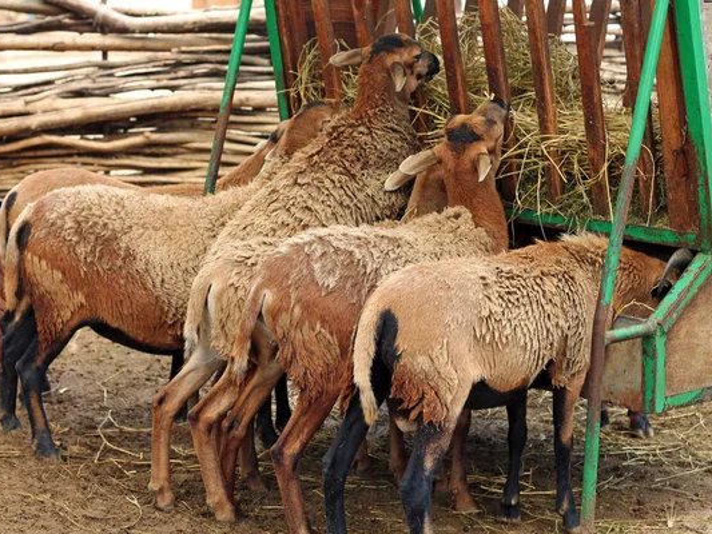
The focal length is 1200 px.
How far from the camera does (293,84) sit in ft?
26.0

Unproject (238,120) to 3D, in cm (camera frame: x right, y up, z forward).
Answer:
(-113, 141, 1153)

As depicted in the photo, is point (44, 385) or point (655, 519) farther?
point (44, 385)

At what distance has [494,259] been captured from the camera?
5.49 meters

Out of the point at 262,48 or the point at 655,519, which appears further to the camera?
the point at 262,48

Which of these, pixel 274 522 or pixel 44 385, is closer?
pixel 274 522

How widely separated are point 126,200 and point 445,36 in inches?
77.8

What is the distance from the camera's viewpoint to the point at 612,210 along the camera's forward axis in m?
5.95

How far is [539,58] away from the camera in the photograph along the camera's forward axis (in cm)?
608

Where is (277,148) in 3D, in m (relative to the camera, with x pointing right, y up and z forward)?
(-0.48, 0.73, 7.34)

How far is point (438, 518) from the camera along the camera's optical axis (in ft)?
19.4

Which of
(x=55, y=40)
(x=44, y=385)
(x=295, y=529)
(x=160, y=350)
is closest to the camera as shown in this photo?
(x=295, y=529)

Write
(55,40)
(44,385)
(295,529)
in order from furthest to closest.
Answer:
(55,40), (44,385), (295,529)

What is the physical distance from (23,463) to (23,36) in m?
6.12

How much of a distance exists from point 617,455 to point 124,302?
9.72ft

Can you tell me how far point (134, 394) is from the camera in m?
8.10

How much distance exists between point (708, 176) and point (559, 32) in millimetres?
2640

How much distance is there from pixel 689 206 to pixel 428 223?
1294 mm

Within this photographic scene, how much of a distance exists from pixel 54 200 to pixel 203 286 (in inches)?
53.3

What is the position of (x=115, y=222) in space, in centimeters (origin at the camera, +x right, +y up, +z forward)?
(-131, 24, 652)

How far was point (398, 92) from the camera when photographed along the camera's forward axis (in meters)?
7.05

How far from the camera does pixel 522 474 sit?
6.59 metres

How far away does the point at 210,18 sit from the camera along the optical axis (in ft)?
38.1
